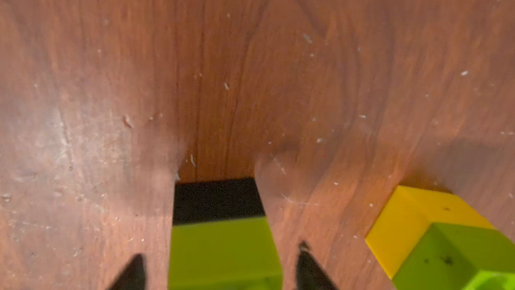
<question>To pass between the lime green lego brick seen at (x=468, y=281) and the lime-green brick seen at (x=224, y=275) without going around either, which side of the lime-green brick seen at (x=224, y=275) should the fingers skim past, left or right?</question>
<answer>Right</answer>
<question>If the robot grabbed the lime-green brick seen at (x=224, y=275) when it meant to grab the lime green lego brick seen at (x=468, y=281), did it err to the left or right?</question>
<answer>Left</answer>
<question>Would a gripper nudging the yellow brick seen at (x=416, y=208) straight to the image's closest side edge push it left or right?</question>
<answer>Right</answer>
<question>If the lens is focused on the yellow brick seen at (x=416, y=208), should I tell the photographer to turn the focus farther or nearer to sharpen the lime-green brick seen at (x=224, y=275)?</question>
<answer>Nearer</answer>
